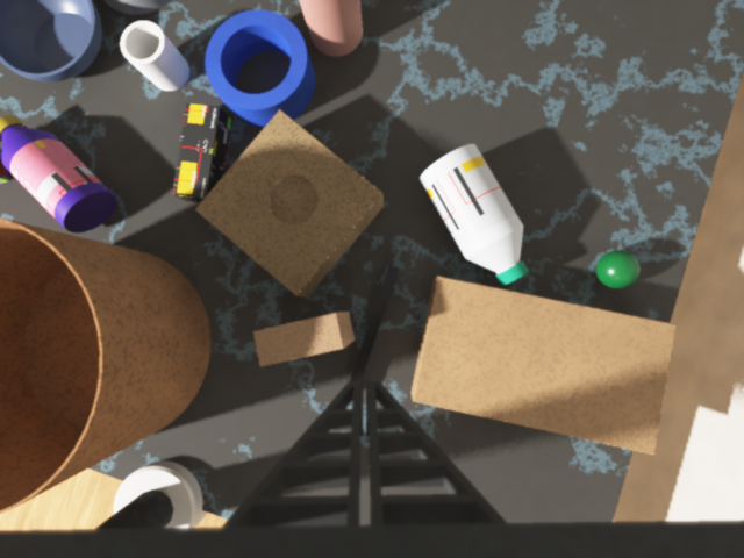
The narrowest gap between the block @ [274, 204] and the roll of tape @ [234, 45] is 1.1 cm.
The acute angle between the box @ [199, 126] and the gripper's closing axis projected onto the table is 83 deg.
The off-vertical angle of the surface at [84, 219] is 0 deg.
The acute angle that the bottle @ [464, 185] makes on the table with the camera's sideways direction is 61 deg.
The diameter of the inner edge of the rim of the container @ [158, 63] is 3.7 cm.
